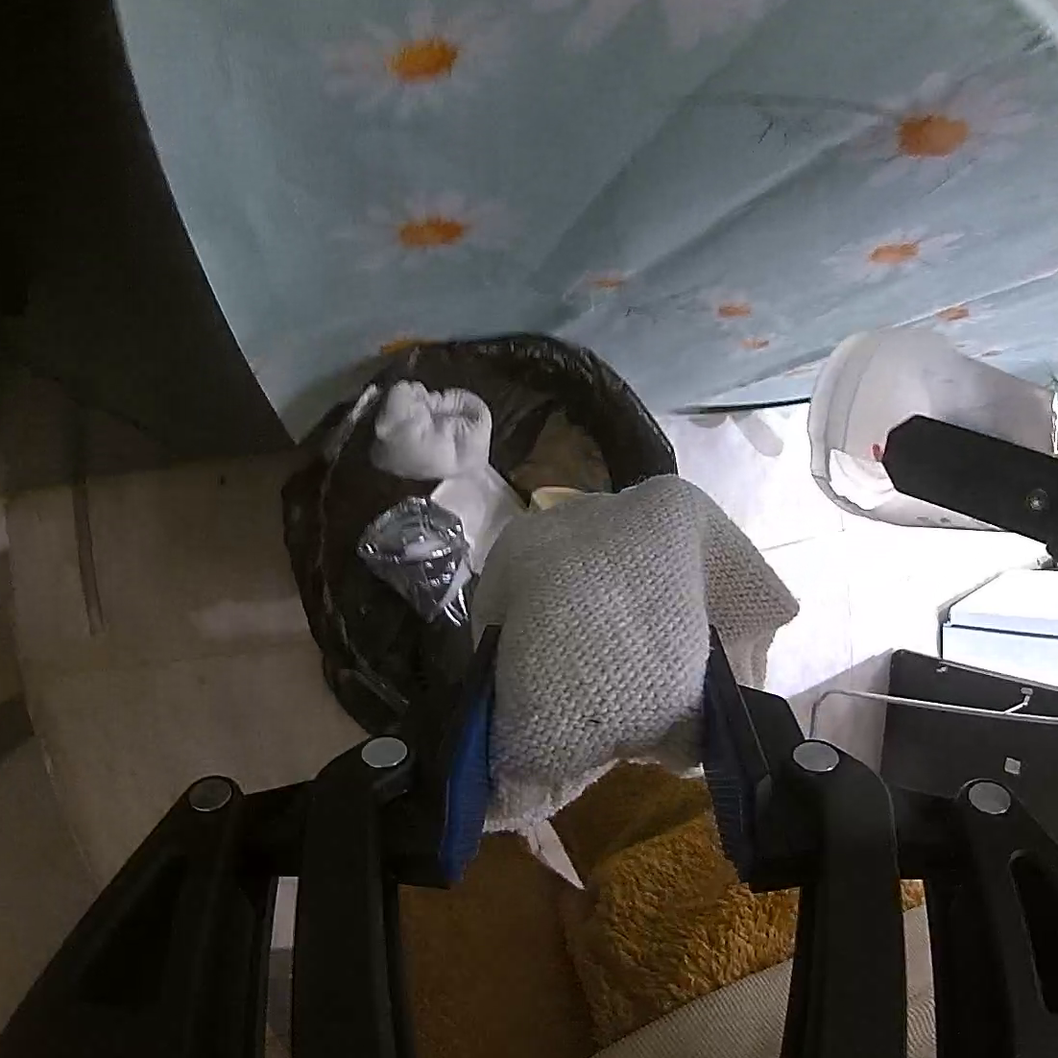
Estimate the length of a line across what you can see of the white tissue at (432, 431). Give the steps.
True size ≈ 5.9 cm
Edge pixels: (426, 479), (438, 393)
Size in pixels = √((438 − 426)² + (479 − 393)²) = 87 px
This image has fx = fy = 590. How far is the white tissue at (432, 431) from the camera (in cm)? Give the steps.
Distance = focal length × true size / size in pixels = 590 × 5.9 / 87 = 40.0 cm
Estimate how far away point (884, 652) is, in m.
1.308
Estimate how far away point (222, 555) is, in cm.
69.4
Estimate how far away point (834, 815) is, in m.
0.063
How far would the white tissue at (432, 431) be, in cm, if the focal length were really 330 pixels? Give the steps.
Distance = focal length × true size / size in pixels = 330 × 5.9 / 87 = 22.4 cm
